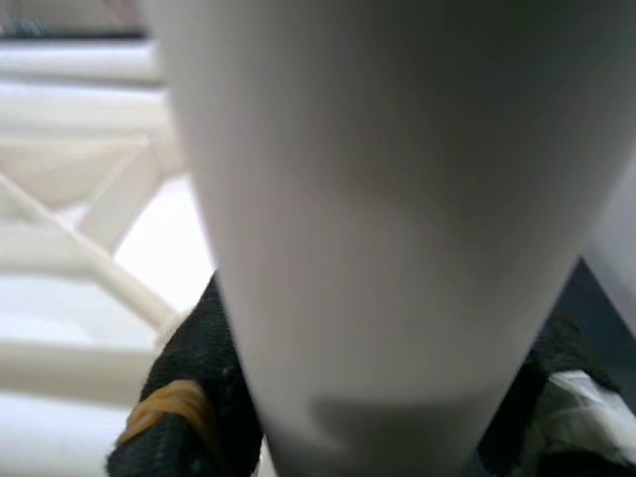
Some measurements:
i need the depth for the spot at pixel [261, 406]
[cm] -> 6.0 cm
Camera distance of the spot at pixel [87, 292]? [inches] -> 8.9 in
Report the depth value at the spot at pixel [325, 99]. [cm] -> 3.9 cm
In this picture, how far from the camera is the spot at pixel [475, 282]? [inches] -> 2.0 in
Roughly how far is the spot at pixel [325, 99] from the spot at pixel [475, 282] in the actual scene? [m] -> 0.029 m
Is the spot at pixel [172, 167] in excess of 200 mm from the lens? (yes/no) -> yes
